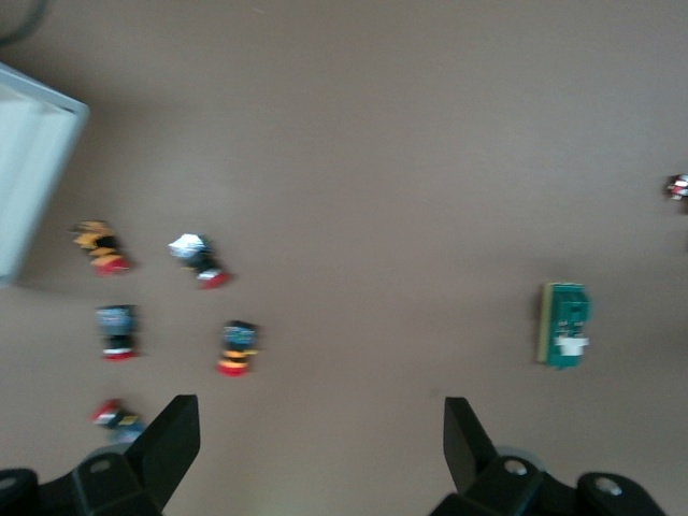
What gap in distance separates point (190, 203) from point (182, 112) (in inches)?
4.98

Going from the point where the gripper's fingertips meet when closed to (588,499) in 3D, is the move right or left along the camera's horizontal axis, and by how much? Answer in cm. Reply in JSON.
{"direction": "right", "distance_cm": 6.5}

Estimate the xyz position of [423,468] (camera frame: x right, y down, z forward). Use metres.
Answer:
(0.118, 0.320, 0.646)

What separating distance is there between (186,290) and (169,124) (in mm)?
237

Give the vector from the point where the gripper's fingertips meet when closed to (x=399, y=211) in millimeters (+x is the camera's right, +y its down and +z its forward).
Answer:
(85, -136, 434)

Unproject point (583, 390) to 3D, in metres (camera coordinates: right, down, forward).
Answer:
(0.363, 0.197, 0.636)

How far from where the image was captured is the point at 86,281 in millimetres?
603

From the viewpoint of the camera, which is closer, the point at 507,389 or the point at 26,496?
the point at 26,496

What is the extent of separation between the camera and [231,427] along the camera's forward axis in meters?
0.63

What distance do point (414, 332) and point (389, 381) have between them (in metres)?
0.08

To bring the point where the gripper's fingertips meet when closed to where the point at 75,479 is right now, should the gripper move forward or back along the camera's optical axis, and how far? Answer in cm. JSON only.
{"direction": "back", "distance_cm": 6.3}

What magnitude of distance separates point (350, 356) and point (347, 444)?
141 mm

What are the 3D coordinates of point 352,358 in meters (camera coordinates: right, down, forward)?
(0.007, 0.143, 0.623)

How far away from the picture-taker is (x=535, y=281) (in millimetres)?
614

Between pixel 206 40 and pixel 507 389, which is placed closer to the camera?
pixel 206 40

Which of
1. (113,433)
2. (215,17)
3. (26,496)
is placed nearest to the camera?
(26,496)

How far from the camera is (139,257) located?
0.60 meters

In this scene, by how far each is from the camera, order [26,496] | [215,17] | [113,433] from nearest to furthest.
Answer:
[26,496]
[215,17]
[113,433]

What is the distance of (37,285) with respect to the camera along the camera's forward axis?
60.3 centimetres

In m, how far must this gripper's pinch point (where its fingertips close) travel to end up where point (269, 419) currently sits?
0.51

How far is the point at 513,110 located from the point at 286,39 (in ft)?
1.09

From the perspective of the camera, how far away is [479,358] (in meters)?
0.63

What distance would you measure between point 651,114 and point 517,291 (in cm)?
31.4

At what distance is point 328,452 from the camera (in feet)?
2.10

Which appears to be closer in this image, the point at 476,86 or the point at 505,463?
the point at 505,463

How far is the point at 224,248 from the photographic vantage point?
60.1 centimetres

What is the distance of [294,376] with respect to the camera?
62.5 centimetres
